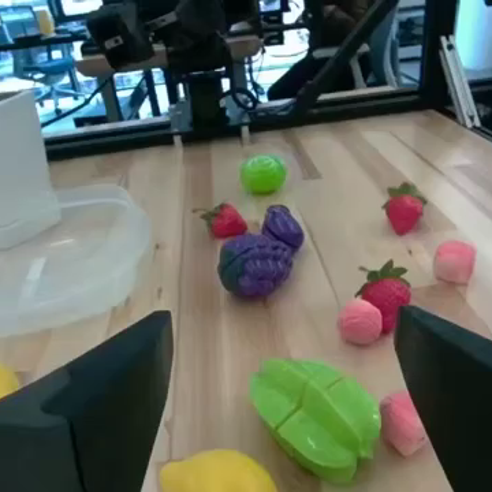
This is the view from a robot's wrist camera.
A person faces the camera. To push the red strawberry seen at (387,293) toward the yellow toy lemon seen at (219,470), which way should they slide it, their left or right?
Answer: Right
Suppose the red strawberry seen at (387,293) is pushed on its right side, camera view. Does it slide toward the yellow toy lemon?
Answer: Yes
Scanning this photo from bottom to top, which of the red strawberry seen at (387,293) or the yellow toy lemon do you reach last?
Answer: The red strawberry
